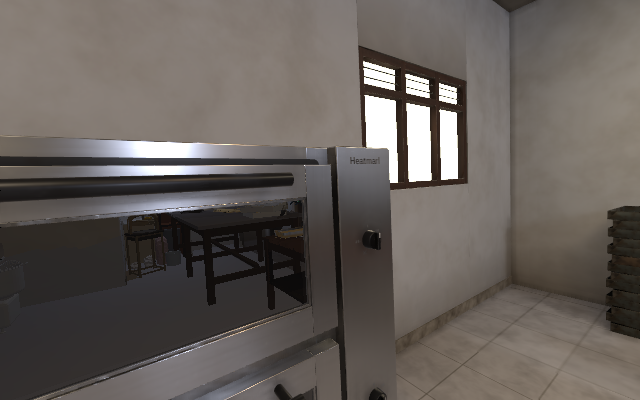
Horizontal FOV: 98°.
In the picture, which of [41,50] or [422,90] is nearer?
[41,50]

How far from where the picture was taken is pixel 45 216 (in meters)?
0.312

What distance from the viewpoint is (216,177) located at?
361 millimetres

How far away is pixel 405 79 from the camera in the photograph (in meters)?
1.974

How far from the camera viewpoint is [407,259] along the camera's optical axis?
201.8cm

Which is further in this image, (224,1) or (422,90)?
(422,90)

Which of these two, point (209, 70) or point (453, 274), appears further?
point (453, 274)

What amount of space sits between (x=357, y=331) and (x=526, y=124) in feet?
10.591

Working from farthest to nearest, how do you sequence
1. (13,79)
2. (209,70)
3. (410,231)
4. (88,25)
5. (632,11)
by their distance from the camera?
(632,11) → (410,231) → (209,70) → (88,25) → (13,79)

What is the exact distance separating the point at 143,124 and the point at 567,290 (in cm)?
367.4

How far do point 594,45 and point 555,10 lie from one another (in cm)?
50.7

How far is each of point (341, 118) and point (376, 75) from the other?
532 mm

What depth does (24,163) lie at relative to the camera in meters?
0.325

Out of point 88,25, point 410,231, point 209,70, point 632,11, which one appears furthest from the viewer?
point 632,11

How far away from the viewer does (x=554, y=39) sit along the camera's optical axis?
8.627 ft

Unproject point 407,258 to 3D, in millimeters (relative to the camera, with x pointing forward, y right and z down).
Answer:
(2018, 636, 425)

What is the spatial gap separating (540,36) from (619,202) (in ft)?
5.585

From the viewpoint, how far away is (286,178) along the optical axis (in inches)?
16.50

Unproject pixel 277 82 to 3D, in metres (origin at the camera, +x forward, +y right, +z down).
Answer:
(1.386, -0.212, -0.587)

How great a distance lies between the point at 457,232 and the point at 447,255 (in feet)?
0.777

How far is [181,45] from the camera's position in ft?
3.721

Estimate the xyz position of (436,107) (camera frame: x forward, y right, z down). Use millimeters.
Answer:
(2202, 924, -733)

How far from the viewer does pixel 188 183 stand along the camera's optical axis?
34.1 cm
